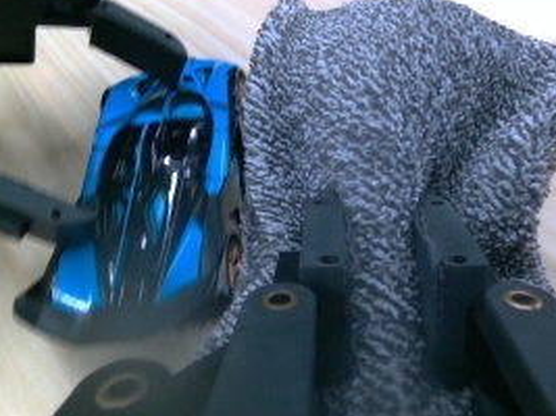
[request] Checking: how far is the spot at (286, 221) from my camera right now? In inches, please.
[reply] Around 3.6 inches
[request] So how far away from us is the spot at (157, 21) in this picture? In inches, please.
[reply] Around 11.5 inches
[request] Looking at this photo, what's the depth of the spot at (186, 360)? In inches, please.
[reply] Around 6.6 inches
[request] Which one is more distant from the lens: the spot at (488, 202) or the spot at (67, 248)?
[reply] The spot at (67, 248)
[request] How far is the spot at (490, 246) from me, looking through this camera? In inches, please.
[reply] Around 3.2 inches
